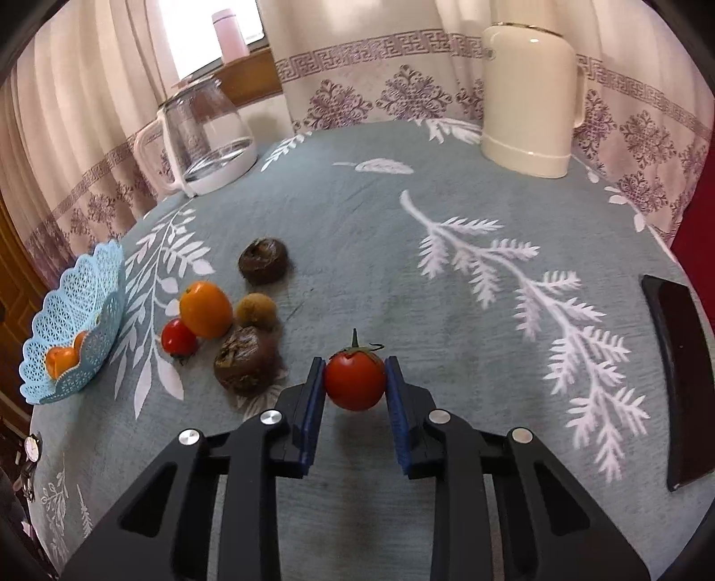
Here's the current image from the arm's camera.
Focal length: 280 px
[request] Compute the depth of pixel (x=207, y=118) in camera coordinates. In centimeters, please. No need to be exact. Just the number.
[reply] 32
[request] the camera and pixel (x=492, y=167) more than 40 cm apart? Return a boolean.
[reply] false
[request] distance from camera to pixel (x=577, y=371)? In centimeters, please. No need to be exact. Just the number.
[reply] 11
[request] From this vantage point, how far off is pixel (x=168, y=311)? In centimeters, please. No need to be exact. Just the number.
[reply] 21
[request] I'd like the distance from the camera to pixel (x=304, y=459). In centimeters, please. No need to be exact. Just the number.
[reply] 6
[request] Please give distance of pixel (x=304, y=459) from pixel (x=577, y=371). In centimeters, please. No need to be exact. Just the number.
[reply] 14
